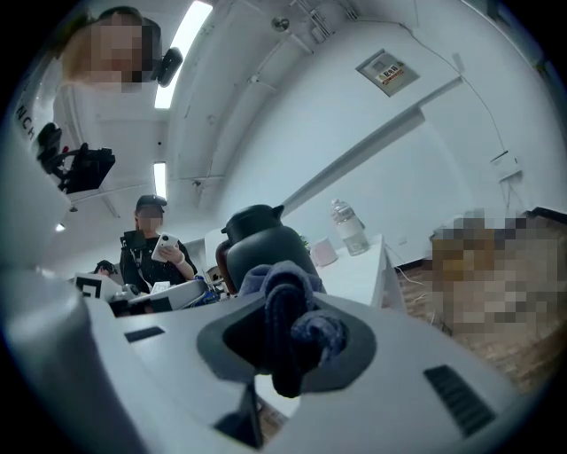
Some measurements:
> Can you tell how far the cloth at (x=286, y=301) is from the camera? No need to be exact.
8 cm
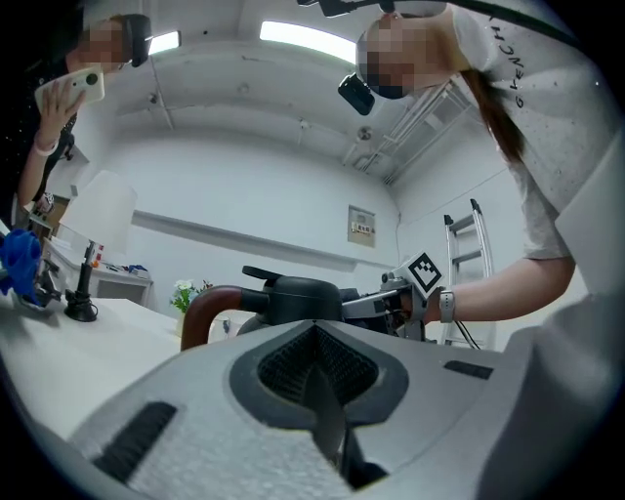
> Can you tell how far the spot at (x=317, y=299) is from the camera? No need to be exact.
14 cm
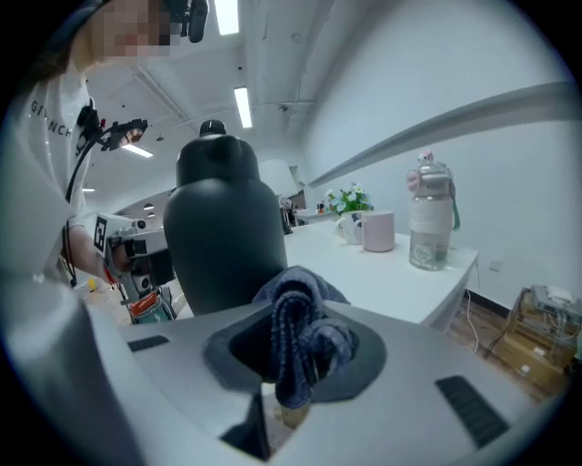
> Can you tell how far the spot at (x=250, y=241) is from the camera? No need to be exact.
11 cm
